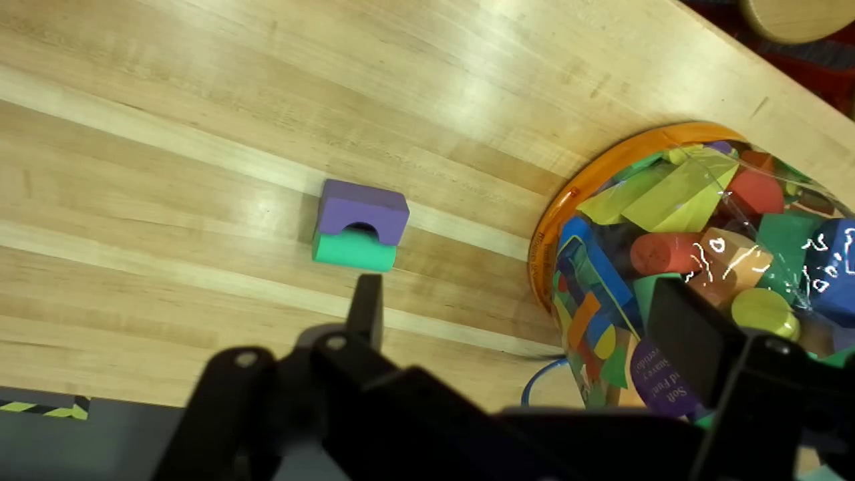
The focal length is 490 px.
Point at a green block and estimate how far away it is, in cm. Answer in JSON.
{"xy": [354, 252], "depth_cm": 45.0}
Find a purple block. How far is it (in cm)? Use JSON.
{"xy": [364, 208], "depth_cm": 42.8}
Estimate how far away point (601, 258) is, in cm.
45.3
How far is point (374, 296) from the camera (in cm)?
13.9
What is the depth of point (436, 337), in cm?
58.0
